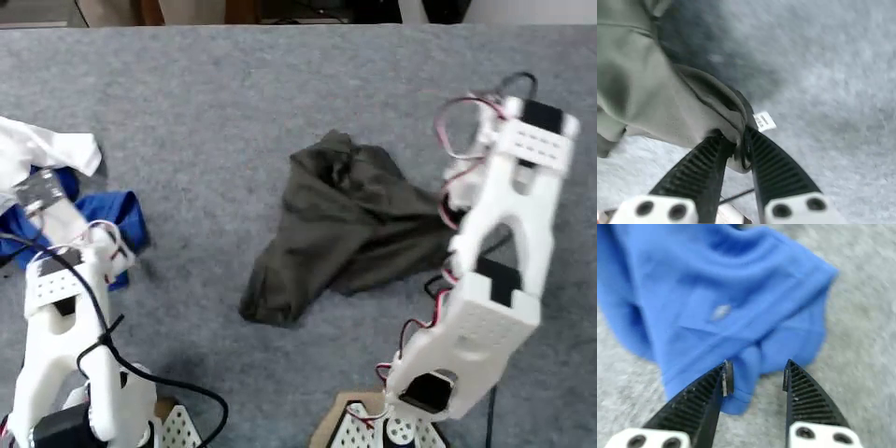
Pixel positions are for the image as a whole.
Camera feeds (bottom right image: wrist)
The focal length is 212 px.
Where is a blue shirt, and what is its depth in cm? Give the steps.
Pixel: (751, 275)
Edges: (607, 319), (824, 319)
Size in pixels = 824 - 607 = 217 px
True size ~ 12.9 cm
Depth = focal length * true size / size in pixels = 212 * 12.9 / 217 = 12.6 cm
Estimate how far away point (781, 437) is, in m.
0.14
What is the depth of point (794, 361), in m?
0.13
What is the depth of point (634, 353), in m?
0.13
